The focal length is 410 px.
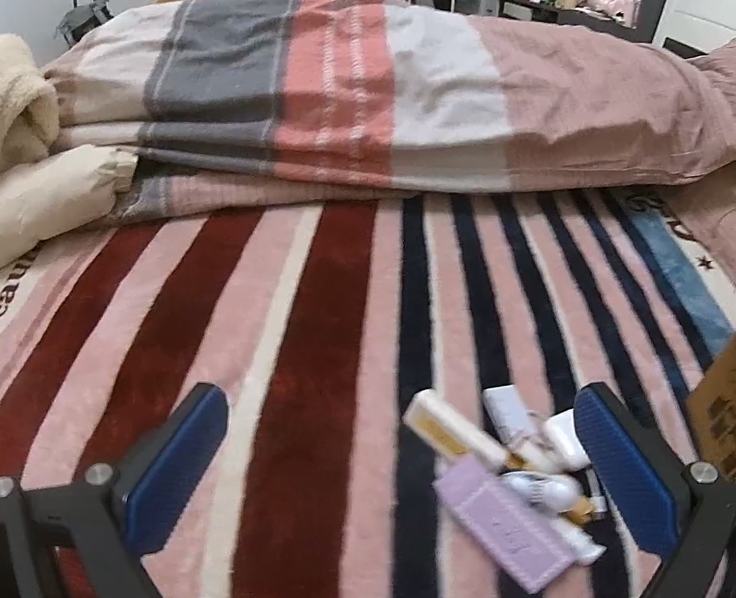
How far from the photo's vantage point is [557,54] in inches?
20.60

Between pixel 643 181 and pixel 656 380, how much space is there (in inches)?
13.90

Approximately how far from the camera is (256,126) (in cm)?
49.2

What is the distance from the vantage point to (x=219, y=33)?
49.8 cm

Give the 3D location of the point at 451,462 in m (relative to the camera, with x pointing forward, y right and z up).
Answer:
(0.290, 0.061, -0.124)

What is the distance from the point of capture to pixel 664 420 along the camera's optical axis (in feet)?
0.984

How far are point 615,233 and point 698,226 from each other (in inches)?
6.73

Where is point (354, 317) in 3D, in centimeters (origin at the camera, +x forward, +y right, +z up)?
(39.9, -1.3, -1.8)

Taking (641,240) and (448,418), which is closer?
(448,418)

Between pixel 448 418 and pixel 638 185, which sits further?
pixel 638 185

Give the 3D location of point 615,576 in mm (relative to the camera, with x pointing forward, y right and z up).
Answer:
(206, 170, -207)

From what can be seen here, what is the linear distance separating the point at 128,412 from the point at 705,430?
511 millimetres

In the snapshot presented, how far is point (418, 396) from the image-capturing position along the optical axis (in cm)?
30.3

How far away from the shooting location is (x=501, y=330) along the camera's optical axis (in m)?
0.389

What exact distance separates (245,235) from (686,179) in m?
0.664

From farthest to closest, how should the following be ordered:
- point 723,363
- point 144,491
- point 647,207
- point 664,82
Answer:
point 647,207 > point 664,82 > point 723,363 > point 144,491

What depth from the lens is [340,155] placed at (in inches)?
20.17

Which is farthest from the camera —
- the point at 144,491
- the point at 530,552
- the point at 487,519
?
the point at 487,519

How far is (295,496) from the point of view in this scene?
0.873ft

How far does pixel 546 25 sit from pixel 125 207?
0.742m

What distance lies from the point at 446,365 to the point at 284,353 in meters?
0.144

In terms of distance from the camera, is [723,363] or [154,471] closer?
[154,471]

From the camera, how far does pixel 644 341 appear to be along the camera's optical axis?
1.225ft
